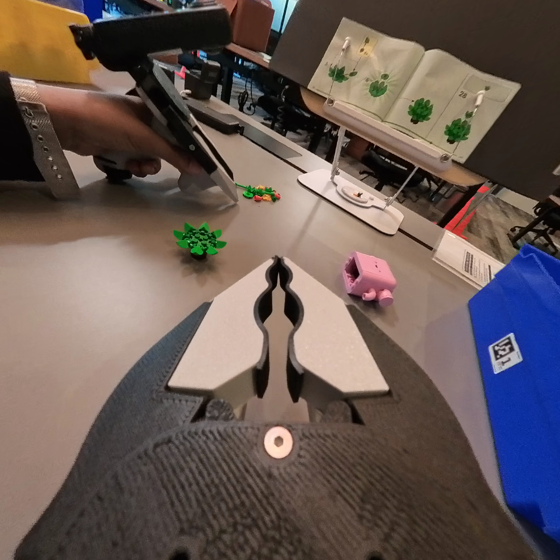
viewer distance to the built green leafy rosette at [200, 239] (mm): 232
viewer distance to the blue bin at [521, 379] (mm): 208
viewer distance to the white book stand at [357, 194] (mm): 495
